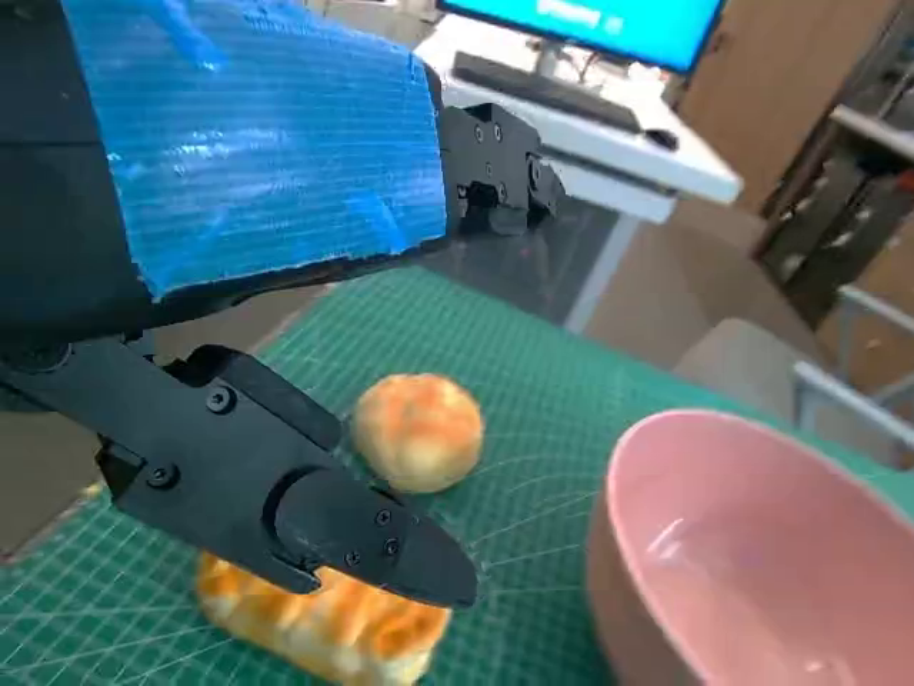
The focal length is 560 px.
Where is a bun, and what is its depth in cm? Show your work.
Position in the image: (417, 430)
Edge pixels: (372, 384), (464, 476)
Apparent span = √((464 − 372)² + (476 − 384)²) = 130 px
True span ≈ 7.7 cm
Distance = focal length × true span / apparent span = 560 × 7.7 / 130 = 33.2 cm
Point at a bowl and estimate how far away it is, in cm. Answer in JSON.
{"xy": [743, 559], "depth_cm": 33.4}
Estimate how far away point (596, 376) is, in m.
0.494
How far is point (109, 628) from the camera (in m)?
0.227
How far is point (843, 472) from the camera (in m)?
0.317
